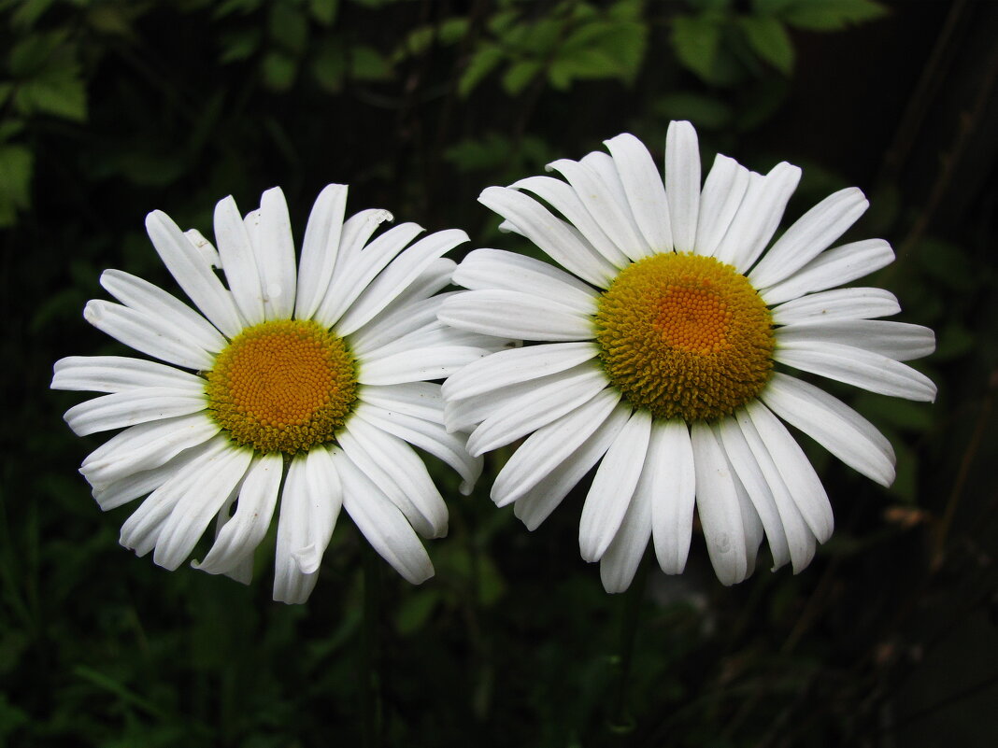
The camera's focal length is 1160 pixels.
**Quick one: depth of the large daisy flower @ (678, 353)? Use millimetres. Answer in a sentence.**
The large daisy flower @ (678, 353) is at a depth of 125 millimetres.

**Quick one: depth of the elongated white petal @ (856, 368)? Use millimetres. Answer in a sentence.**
The elongated white petal @ (856, 368) is at a depth of 122 millimetres.

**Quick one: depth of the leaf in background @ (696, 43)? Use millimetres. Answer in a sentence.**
The leaf in background @ (696, 43) is at a depth of 185 millimetres.

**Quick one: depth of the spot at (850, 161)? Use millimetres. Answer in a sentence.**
The spot at (850, 161) is at a depth of 239 millimetres.

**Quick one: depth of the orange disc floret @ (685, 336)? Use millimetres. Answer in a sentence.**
The orange disc floret @ (685, 336) is at a depth of 126 millimetres.

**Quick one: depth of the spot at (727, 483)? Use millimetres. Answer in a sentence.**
The spot at (727, 483) is at a depth of 120 millimetres.

